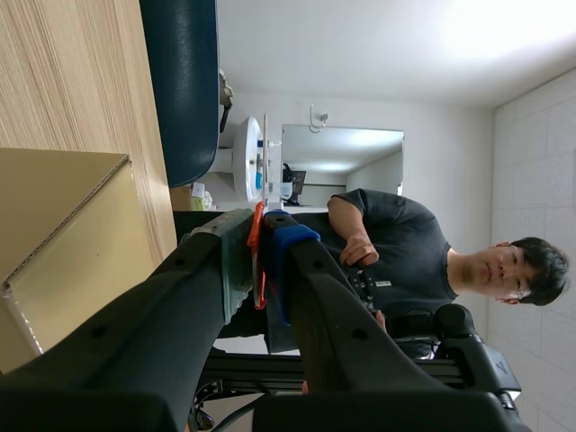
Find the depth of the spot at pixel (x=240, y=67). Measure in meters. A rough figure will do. 2.2 m.
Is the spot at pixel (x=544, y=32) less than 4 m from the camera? Yes.
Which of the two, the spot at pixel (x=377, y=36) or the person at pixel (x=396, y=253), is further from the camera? The spot at pixel (x=377, y=36).
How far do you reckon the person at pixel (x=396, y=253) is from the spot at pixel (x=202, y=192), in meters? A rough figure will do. 1.4 m.
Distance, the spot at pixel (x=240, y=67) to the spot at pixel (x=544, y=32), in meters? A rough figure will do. 1.6 m.
